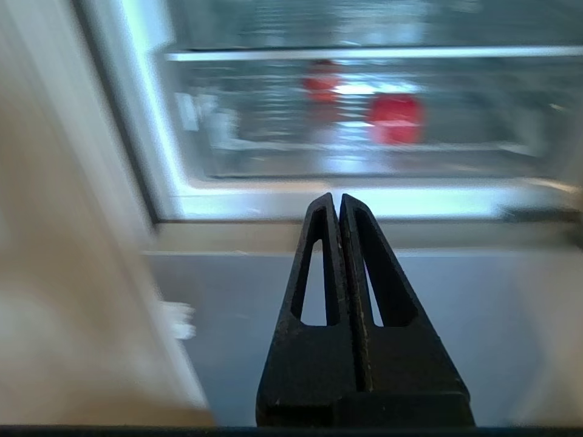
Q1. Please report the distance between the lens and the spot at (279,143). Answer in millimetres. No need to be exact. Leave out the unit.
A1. 518

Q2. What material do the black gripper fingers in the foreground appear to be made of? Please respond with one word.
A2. Plastic

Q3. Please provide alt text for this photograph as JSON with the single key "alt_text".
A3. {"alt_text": "A black two-fingered gripper points toward a blurred, transparent compartment containing red objects, with a light brown surface at the left."}

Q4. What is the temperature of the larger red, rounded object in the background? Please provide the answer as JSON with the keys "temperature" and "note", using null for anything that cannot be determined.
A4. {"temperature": null, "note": "The temperature of the object cannot be determined from the photograph."}

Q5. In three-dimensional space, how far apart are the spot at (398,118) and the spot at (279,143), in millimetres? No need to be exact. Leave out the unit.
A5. 157

